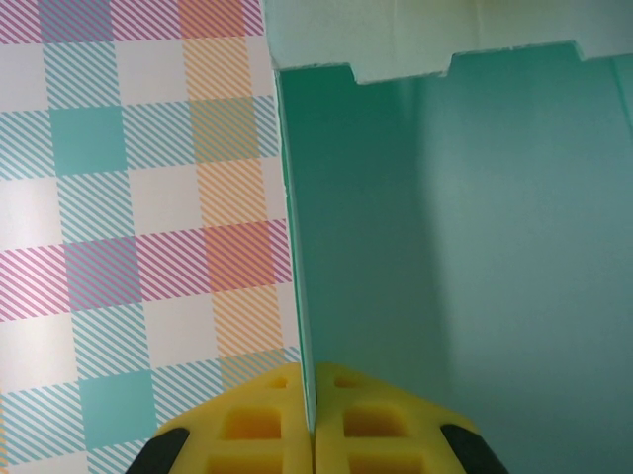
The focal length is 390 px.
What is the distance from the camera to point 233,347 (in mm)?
520

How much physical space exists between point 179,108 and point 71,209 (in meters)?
0.194

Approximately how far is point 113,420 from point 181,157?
0.353 metres

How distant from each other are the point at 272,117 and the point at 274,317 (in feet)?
0.912

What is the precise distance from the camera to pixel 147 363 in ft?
1.652

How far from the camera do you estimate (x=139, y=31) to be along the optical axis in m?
0.522

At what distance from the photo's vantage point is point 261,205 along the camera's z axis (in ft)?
1.753

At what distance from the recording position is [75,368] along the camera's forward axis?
0.490 metres

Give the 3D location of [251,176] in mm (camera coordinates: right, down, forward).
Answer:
(-81, -85, 535)

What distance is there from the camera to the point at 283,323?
0.531m

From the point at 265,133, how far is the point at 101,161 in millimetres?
219

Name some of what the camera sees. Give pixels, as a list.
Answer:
- upright panel [455, 248]

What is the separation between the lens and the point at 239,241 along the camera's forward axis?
0.528 m

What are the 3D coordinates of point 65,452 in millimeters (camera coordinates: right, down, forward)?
(-309, 271, 484)

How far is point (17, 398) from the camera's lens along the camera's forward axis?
0.479 metres
